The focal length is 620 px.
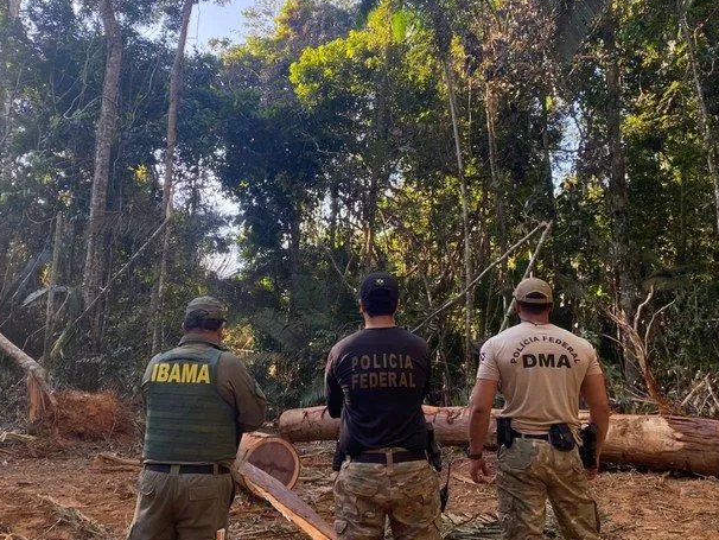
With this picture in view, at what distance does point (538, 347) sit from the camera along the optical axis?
325cm

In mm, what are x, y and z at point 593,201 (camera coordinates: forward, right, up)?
(12596, 4766, 1405)

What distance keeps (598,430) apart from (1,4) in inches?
754

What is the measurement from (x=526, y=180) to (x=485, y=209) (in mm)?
1005

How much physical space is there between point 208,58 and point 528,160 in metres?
10.1

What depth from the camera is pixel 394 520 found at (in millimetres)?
2855

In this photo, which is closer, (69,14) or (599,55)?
(599,55)

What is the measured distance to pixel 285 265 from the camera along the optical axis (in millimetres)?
17223

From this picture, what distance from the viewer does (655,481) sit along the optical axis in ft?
21.2

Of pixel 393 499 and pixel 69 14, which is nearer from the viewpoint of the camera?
pixel 393 499

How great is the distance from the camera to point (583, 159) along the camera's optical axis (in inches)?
479

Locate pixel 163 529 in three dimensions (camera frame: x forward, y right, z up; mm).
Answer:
(2892, -915, -1208)

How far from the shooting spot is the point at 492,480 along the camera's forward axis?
23.0ft

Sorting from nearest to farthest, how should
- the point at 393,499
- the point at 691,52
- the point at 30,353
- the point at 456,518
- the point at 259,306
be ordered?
the point at 393,499 < the point at 456,518 < the point at 691,52 < the point at 30,353 < the point at 259,306

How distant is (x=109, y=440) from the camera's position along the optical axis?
9.34m

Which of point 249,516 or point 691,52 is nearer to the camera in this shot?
point 249,516

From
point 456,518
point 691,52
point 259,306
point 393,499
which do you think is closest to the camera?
point 393,499

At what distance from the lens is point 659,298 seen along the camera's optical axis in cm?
1220

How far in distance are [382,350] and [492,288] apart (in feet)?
33.0

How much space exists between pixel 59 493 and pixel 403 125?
34.7 feet

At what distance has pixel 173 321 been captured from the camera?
13.9m

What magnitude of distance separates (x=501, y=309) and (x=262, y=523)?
8717mm

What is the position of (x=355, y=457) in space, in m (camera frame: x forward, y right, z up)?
(2.88, -0.02, -0.87)
